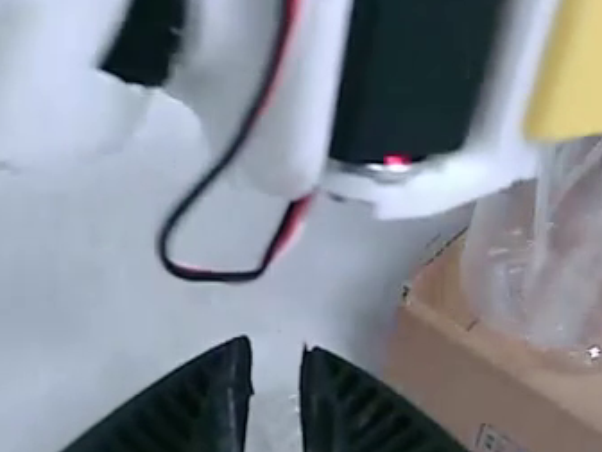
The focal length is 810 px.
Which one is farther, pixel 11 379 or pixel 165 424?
pixel 11 379

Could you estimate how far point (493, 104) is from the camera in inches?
4.33

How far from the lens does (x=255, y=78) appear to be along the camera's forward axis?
106 mm

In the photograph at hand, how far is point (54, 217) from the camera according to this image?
307mm

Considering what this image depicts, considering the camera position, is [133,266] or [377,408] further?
[133,266]

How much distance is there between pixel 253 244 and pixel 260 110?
8.03 inches

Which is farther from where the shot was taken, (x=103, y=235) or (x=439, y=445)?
(x=103, y=235)

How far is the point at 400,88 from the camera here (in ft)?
0.346

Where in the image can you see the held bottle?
(595, 225)

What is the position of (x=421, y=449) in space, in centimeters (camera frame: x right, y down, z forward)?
(1.6, 3.0, 10.6)

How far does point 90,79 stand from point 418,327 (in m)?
0.147

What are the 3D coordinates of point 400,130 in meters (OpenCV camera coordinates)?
(0.013, -0.013, 0.109)

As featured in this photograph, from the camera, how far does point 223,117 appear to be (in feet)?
0.375

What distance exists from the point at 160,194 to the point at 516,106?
9.00 inches

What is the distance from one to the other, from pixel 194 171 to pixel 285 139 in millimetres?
234

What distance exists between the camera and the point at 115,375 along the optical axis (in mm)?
255

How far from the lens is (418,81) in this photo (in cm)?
10.6

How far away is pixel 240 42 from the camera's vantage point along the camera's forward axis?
106 millimetres
